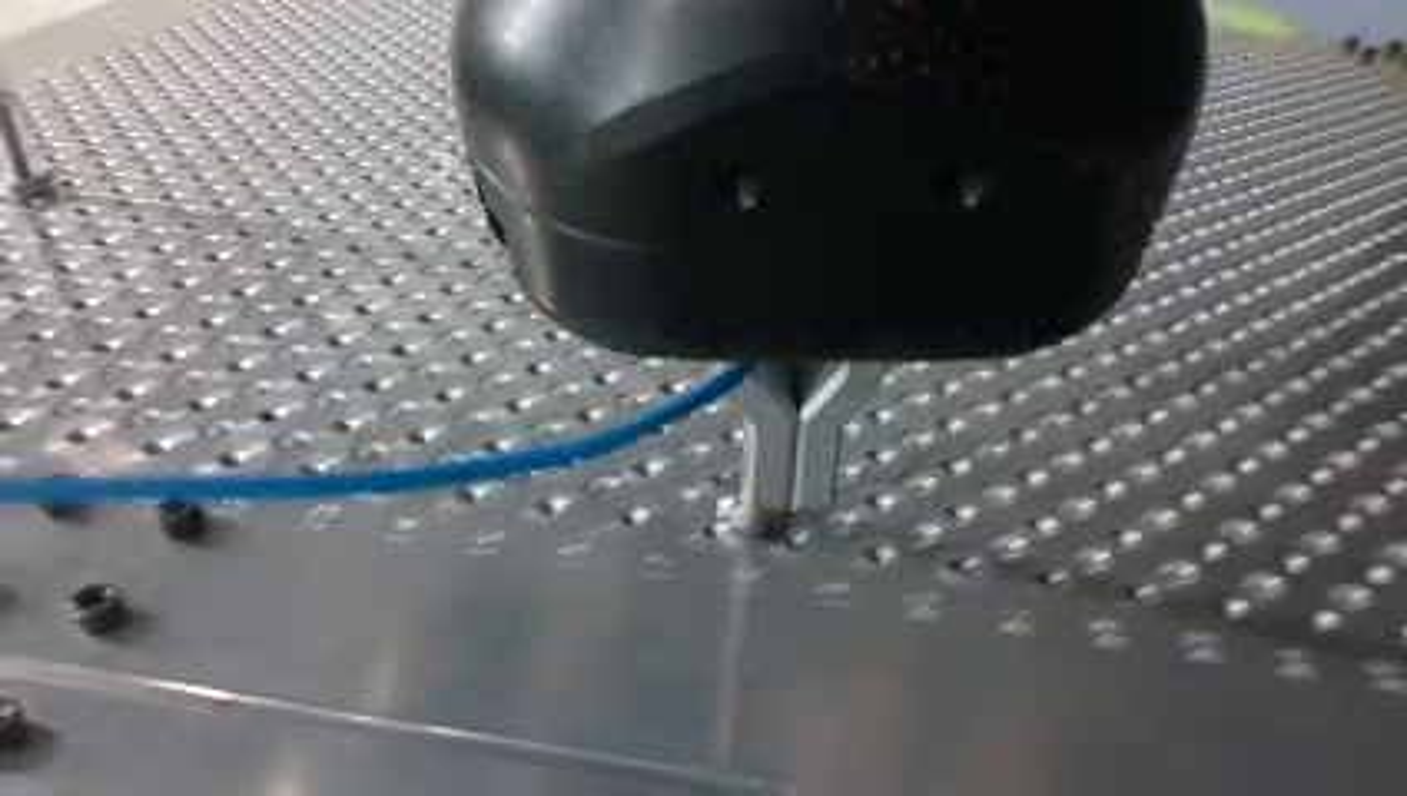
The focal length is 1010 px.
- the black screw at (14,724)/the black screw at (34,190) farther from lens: The black screw at (34,190).
